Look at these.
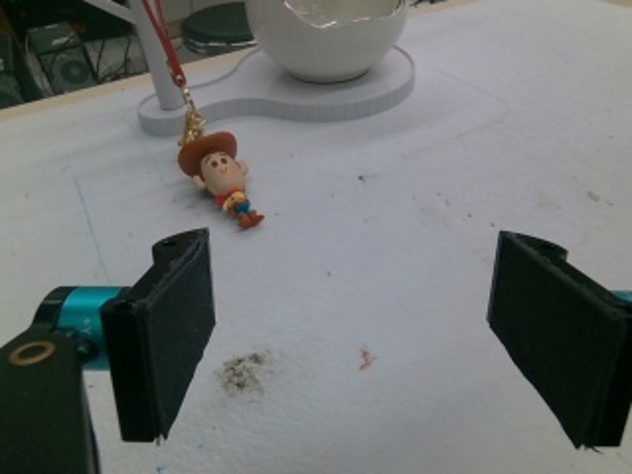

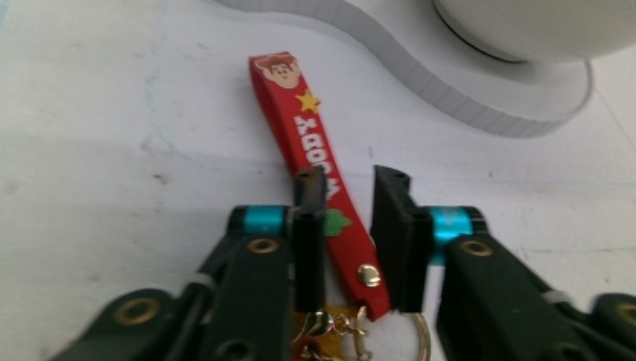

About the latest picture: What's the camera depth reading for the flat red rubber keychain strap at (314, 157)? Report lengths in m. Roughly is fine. 0.10
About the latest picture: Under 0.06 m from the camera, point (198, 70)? No.
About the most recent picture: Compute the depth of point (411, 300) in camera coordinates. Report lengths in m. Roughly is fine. 0.08
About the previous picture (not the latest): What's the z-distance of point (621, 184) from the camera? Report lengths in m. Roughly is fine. 0.28
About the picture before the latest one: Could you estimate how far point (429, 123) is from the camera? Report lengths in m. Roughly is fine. 0.34
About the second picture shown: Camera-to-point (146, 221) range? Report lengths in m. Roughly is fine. 0.11
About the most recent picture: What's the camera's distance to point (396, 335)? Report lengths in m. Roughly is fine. 0.11
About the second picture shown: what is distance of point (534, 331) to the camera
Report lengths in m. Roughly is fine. 0.05
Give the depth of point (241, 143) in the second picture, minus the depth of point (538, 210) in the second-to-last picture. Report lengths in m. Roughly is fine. -0.13
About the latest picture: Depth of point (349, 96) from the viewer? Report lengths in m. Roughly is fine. 0.16
